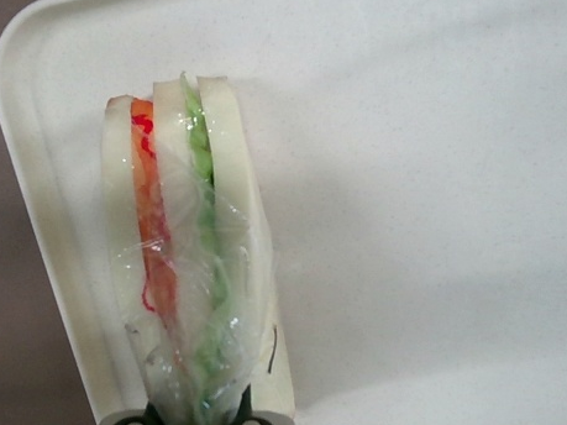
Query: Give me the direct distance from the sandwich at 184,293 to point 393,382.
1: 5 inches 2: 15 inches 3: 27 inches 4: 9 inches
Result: 1: 5 inches
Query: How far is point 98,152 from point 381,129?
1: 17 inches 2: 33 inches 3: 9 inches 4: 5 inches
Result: 4: 5 inches
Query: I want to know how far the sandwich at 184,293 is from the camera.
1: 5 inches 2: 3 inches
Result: 1: 5 inches
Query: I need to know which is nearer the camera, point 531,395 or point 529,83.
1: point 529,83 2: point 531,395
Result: 1: point 529,83
